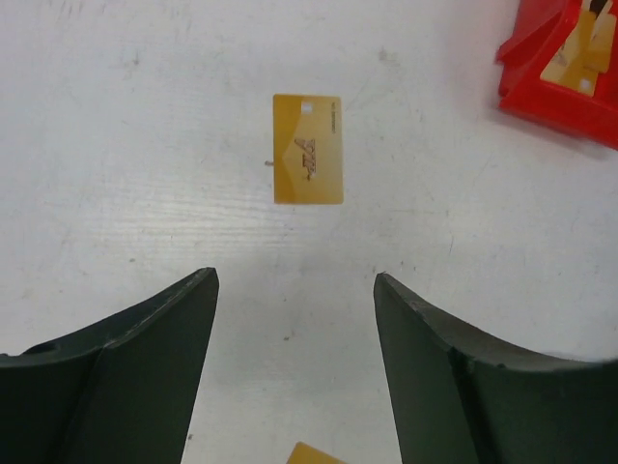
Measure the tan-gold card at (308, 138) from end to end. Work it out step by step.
Physical size ≈ 8.4 cm
Edges: (308, 96), (308, 203)
Size in the image = 203 − 96 = 107 px
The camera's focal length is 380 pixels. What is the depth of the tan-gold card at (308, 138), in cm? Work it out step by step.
Depth = focal length × physical size ÷ size in the image = 380 × 8.4 ÷ 107 = 29.8 cm
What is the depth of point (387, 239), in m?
0.300
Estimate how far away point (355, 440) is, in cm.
29.0
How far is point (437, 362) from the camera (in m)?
0.074
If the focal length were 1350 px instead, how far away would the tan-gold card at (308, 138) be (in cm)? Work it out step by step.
Depth = focal length × physical size ÷ size in the image = 1350 × 8.4 ÷ 107 = 106.0 cm
